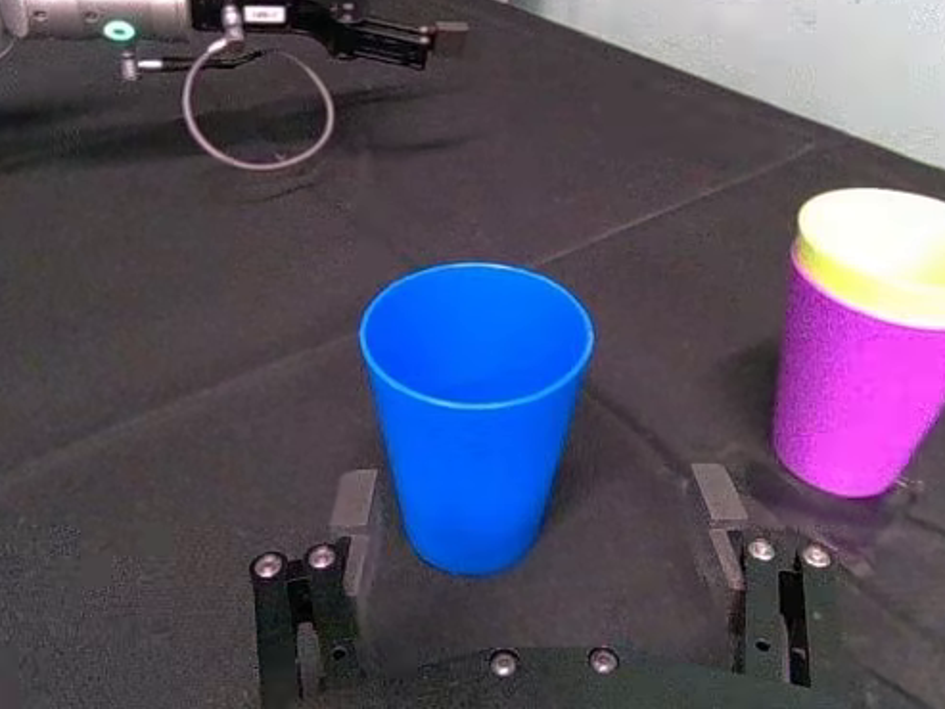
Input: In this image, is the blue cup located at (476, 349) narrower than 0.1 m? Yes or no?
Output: Yes.
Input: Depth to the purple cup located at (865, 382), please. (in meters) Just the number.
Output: 0.230
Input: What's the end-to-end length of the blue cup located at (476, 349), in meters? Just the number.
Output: 0.092
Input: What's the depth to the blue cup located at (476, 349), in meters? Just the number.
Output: 0.246
